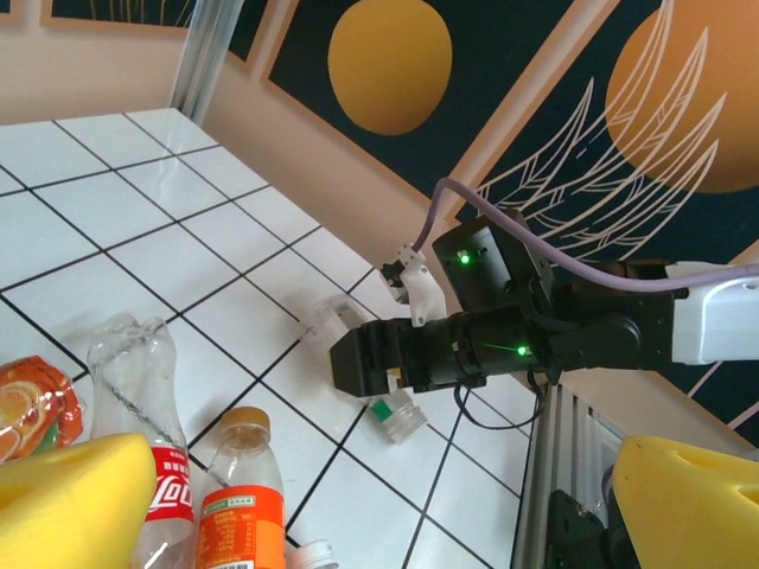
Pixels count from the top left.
Operator: From the camera's perspective, if the gripper moves sideways to knock the brown cap at column 241, row 415 aside, is the gripper side closest to the brown cap at column 241, row 415 its right or left?
Robot: left
Operator: Which way should the camera pan to bring the brown cap at column 241, row 415 to the centre of the view, left or right?
Robot: left
